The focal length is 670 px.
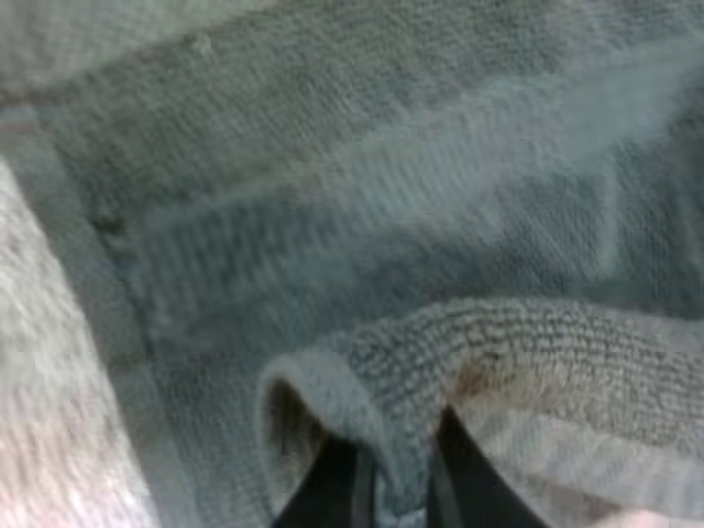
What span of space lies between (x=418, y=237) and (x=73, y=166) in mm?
67

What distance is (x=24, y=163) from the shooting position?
110 mm

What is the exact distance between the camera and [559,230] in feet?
0.522

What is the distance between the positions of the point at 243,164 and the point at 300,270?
23mm

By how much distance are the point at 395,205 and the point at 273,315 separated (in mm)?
34

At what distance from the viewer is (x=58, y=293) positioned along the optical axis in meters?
0.115

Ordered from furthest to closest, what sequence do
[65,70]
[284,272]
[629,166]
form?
[629,166] > [284,272] > [65,70]

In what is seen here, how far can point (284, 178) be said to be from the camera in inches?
4.99

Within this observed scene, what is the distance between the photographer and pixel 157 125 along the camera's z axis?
0.116m

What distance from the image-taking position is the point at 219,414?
0.128 metres

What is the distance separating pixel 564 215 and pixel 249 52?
0.082m

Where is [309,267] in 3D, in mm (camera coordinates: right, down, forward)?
(-11, -2, 132)

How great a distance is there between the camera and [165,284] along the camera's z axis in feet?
0.398

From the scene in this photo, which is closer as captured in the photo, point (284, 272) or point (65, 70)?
point (65, 70)

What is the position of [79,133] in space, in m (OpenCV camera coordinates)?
(-0.047, -0.024, 0.112)

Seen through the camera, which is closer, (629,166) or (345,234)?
(345,234)

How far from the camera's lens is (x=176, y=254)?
12.1 centimetres
